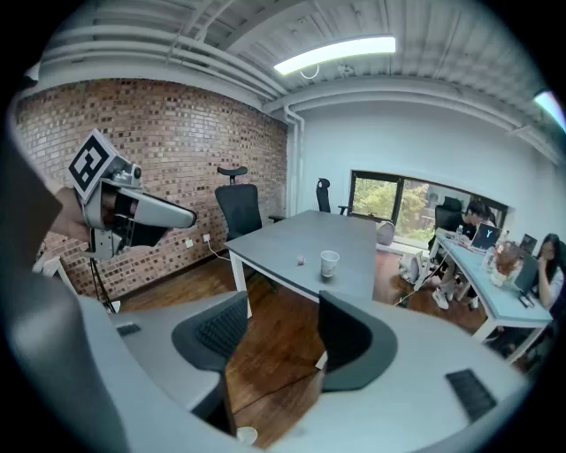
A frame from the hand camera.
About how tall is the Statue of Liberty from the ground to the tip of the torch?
The Statue of Liberty is about 93 metres tall from the ground to the tip of the torch.
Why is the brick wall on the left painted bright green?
It isn't green; it's reddish-brown.
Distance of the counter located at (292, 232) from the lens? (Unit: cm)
90.7
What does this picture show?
It shows a fisheye view of an office with tables, dark chairs, a brick wall, and a hand-held device with a black-and-white marker on the left.
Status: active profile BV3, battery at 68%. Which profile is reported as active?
BV3
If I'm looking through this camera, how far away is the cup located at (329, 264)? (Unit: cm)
47.9
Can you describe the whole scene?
This is an office-like room with a wooden floor, a brick wall on one side and a pale wall with a window on the other. Several tables and dark chairs fill the space, and a cup stands on the middle table. People sit at a table with laptops on the right, while a device bearing a square marker is held up on the left.
